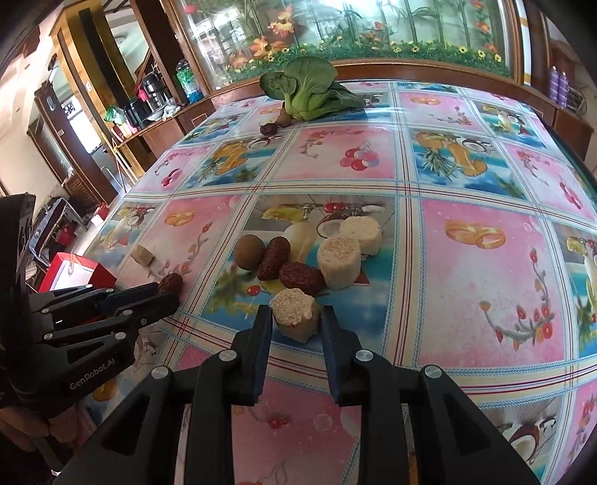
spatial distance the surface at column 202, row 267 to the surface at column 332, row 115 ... 277 mm.
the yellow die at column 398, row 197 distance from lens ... Yellow die not visible.
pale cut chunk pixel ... column 296, row 312
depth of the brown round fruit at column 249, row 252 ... 148 mm.
